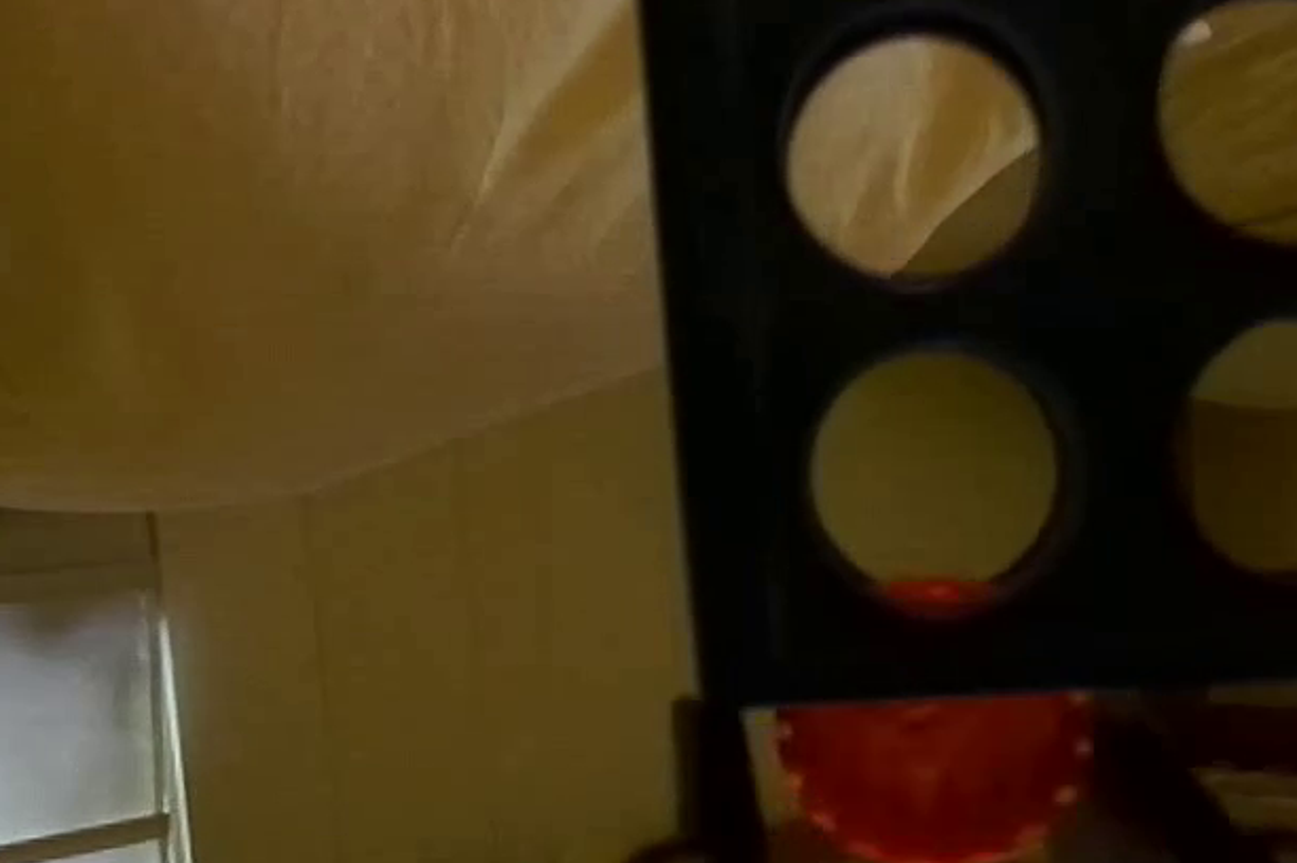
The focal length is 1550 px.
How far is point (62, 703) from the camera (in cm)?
126.7
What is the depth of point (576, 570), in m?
1.570
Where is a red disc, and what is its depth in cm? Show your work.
Location: (934, 777)
Edge pixels: (794, 792), (1083, 778)
Apparent span = sqrt((1083 - 794)^2 + (792 - 778)^2) = 289 px
True span: about 3.0 cm
Distance = focal length * true span / apparent span = 1550 * 3.0 / 289 = 16.1 cm
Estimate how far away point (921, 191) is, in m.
0.533
